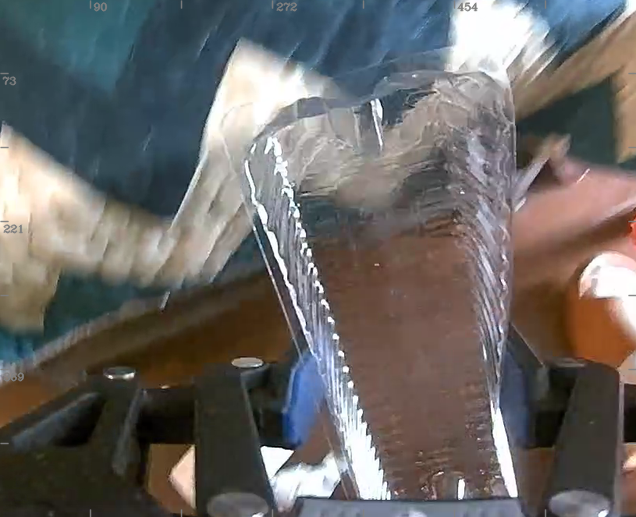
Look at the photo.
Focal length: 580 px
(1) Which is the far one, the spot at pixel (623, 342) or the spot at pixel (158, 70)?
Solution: the spot at pixel (623, 342)
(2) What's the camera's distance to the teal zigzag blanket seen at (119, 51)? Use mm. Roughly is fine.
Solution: 316mm
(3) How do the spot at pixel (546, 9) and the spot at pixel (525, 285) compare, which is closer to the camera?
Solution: the spot at pixel (546, 9)
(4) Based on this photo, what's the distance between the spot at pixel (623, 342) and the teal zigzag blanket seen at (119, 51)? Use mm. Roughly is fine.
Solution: 572mm
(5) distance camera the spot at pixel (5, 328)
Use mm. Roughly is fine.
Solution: 381mm
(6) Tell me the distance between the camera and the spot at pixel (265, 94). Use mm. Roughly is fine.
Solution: 302mm
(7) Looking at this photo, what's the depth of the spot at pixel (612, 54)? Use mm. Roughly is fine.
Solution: 386mm
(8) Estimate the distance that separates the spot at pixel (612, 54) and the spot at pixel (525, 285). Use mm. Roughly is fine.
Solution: 331mm
